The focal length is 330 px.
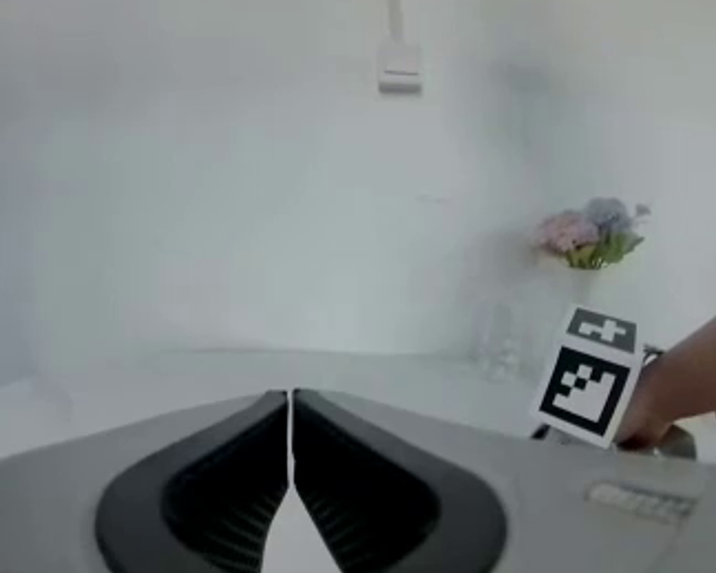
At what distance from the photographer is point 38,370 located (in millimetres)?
698

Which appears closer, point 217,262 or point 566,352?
point 566,352

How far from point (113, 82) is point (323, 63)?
1.688 feet

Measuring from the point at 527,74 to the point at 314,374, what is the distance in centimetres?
74.3

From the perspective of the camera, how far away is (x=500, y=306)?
0.574 meters

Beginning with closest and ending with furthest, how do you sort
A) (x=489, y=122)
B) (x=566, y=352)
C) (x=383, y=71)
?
(x=566, y=352) → (x=383, y=71) → (x=489, y=122)

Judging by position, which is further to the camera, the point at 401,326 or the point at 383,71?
the point at 401,326

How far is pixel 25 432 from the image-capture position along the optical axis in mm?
285

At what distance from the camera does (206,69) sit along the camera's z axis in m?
0.576

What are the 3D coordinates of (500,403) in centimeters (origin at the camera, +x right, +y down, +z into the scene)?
(22.6, 18.7, 52.5)

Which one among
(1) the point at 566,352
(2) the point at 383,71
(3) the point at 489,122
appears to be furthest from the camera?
(3) the point at 489,122

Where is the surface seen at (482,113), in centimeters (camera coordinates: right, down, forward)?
(26.6, -34.0, 62.1)

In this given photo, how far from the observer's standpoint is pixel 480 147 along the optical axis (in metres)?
0.633

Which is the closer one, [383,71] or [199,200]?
[383,71]

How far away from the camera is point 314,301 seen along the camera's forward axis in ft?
2.223

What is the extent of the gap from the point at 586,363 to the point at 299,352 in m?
0.540

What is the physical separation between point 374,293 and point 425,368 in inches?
6.83

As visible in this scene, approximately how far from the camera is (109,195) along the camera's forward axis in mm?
618

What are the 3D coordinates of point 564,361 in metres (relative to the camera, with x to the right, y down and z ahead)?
(0.150, 0.057, 0.234)

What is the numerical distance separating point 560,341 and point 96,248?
869mm

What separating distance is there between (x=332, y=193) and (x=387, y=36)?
14.04 inches

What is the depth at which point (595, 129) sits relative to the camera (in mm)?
634

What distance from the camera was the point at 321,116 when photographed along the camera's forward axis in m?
0.610
